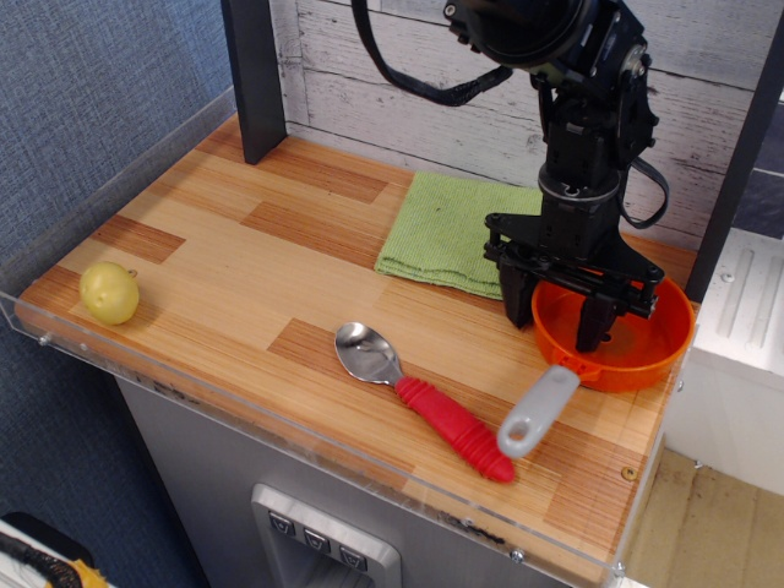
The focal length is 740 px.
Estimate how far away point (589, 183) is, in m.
0.36
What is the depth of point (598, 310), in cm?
40.4
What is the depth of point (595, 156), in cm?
35.1
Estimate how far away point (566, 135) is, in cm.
35.5
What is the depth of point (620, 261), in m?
0.40
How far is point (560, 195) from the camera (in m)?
0.37
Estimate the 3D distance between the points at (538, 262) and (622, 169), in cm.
8.3
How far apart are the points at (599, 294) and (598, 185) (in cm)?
6.4
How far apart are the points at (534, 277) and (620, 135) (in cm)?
11.4
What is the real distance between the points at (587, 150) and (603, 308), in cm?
9.3
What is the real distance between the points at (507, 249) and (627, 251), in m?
0.07
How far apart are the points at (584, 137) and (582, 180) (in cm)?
2.3
